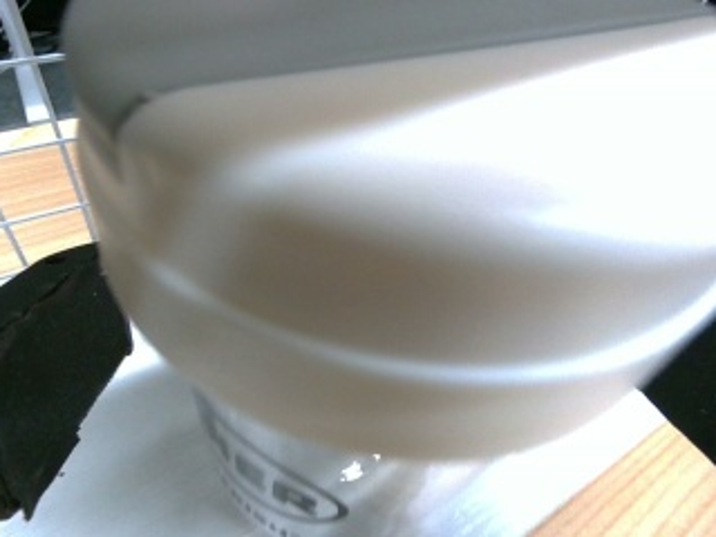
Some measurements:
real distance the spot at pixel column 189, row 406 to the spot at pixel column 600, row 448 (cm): 12.1
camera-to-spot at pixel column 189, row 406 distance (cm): 13.8
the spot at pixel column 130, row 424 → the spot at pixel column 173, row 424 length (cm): 1.2
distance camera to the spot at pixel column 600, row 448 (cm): 14.6
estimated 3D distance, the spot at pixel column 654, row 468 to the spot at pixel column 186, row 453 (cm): 14.6
